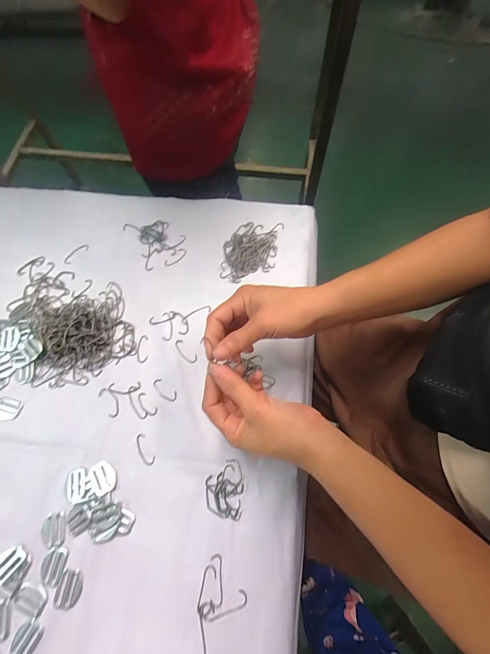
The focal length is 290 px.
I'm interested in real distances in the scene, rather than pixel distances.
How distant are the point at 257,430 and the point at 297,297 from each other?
124 mm

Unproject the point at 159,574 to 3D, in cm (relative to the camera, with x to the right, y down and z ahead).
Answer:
(-8.7, 25.2, 28.9)

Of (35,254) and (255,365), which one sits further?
(35,254)

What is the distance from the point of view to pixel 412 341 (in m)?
0.390

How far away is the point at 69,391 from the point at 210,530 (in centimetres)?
23.6

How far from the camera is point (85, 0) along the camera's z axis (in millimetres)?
297

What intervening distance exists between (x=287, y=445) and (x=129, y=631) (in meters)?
0.246

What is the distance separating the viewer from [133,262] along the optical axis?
432 mm

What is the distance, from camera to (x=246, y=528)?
30.1 cm

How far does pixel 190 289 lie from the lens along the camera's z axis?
1.363 feet

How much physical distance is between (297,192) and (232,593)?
3.977 ft

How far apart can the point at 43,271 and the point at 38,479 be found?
0.282m

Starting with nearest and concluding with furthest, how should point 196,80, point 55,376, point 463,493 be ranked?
1. point 463,493
2. point 55,376
3. point 196,80

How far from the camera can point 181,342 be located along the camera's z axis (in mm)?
385

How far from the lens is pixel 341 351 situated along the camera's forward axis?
1.531 feet

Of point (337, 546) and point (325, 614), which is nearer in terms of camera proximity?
point (337, 546)

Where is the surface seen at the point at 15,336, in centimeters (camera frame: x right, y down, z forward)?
(-30.6, 1.3, 39.3)

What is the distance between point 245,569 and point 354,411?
0.251 m

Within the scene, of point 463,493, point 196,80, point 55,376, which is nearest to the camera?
point 463,493

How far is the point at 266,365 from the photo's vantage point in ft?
1.206

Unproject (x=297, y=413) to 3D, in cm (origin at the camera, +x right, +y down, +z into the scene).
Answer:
(4.6, 7.6, 25.4)

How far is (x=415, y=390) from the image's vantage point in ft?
1.002

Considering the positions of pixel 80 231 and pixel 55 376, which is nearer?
pixel 55 376
